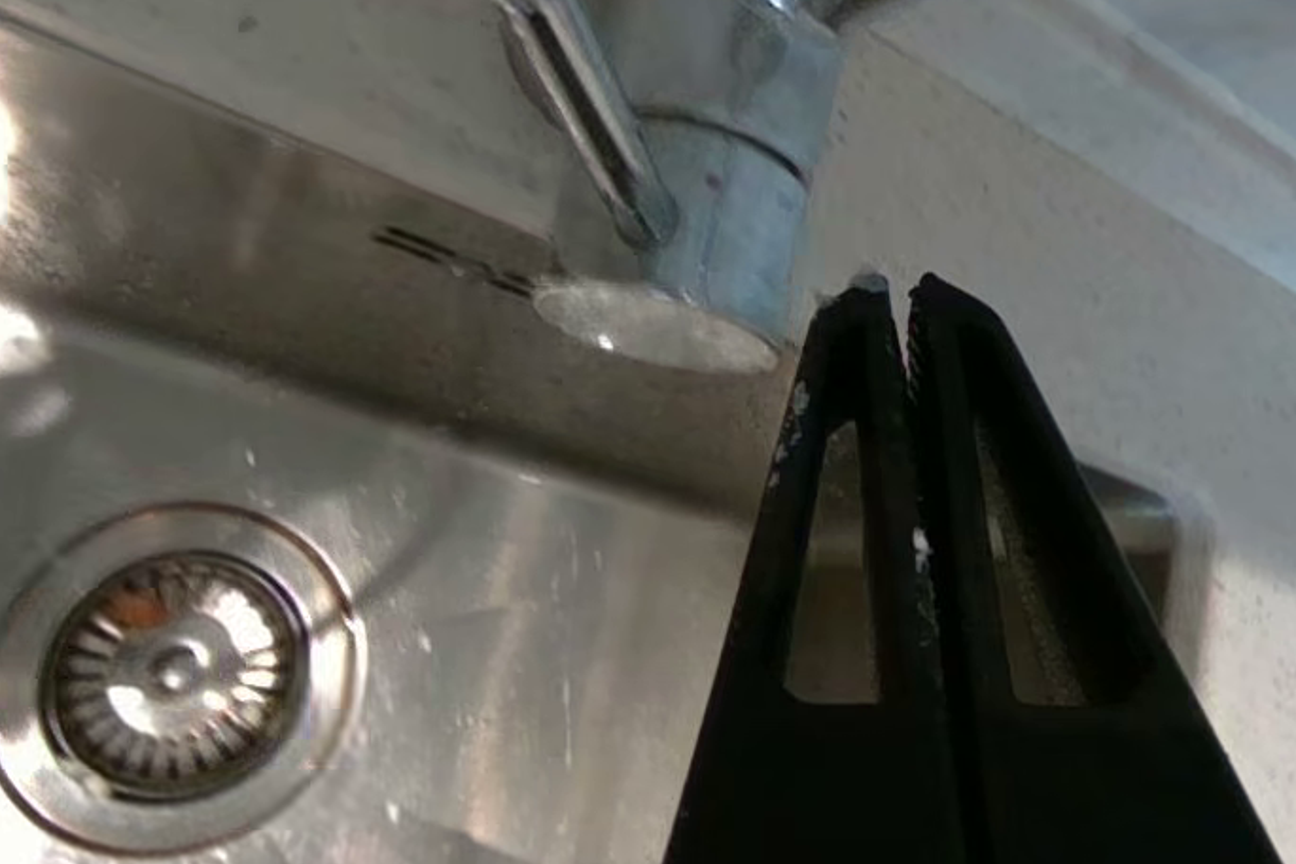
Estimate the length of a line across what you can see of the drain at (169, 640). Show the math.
Actual size ≈ 12.2 cm
Edges: (169, 507), (169, 849)
Apparent size = 849 - 507 = 342 px
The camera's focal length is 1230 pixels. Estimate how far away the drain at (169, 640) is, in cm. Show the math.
Depth = focal length × actual size / apparent size = 1230 × 12.2 / 342 = 43.9 cm
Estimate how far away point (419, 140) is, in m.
0.27
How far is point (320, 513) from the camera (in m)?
0.46
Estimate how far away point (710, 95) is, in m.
0.21
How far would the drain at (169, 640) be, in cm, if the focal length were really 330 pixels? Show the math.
Depth = focal length × actual size / apparent size = 330 × 12.2 / 342 = 11.8 cm
